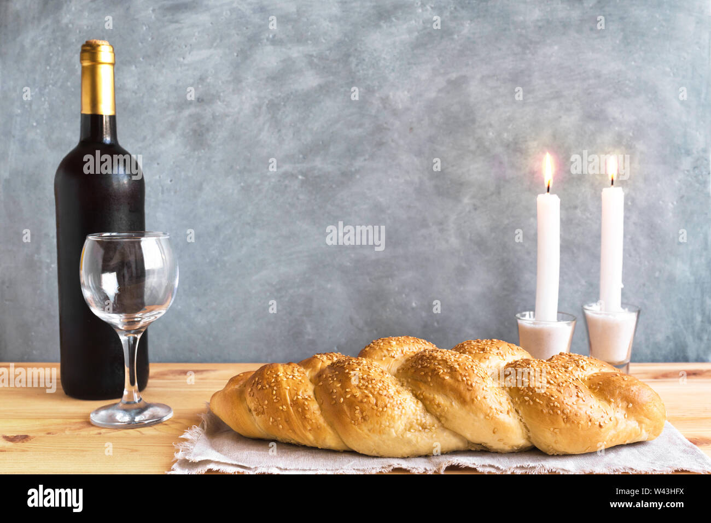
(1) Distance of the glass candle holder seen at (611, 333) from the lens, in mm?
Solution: 849 millimeters.
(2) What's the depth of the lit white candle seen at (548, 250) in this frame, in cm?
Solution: 84.0 centimeters.
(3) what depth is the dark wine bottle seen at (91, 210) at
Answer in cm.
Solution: 79.4 centimeters.
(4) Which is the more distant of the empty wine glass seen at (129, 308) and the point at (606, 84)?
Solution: The point at (606, 84).
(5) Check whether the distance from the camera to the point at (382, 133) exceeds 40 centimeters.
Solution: Yes.
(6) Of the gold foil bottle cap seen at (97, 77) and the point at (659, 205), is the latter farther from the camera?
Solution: Yes.
